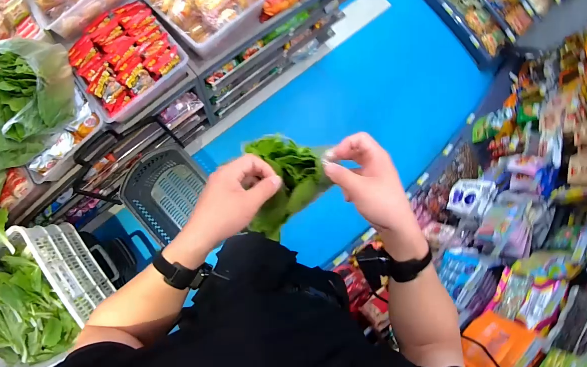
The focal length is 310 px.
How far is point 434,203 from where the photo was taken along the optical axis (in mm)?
1528

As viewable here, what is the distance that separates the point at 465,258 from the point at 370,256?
33.34 inches

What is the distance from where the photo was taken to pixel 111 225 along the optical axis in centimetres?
155.5

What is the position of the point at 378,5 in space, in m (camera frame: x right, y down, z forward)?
(0.662, -1.184, 1.835)

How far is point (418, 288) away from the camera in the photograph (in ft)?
1.286

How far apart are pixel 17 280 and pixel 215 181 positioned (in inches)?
31.36

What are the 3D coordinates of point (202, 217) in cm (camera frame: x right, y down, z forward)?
(-11.6, 4.6, 38.5)

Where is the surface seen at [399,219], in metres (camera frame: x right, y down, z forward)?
(0.138, 0.049, 0.378)

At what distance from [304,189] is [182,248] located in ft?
0.667

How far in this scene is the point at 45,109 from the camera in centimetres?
53.6

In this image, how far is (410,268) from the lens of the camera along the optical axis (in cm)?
39.3

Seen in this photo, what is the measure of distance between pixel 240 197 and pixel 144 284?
0.603 ft

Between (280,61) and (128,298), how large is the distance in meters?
1.318

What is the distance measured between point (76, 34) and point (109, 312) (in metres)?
0.791

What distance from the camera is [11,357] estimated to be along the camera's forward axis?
61.5cm

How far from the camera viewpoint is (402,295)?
15.77 inches

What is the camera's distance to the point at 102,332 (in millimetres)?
320

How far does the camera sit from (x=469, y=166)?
1647mm
